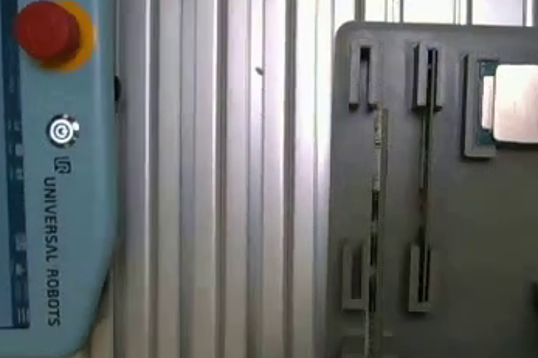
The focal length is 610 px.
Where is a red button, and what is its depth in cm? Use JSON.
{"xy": [47, 31], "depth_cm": 29.8}
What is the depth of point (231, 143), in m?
0.36
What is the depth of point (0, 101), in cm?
32.5
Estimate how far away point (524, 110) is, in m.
0.33
